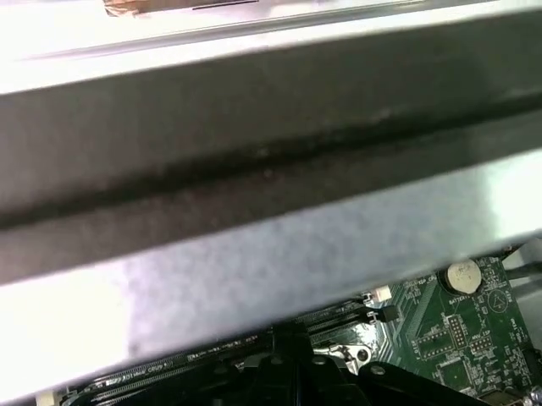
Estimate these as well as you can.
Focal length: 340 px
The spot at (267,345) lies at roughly 164 millimetres from the camera.
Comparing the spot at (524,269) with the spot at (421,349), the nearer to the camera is the spot at (421,349).
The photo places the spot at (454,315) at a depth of 179 millimetres.
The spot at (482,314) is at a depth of 182 millimetres.
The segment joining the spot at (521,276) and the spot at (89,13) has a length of 312 millimetres.
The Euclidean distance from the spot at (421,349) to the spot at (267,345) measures 81 millimetres.
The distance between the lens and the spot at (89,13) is 203 millimetres.
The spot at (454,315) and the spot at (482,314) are 17 millimetres apart.
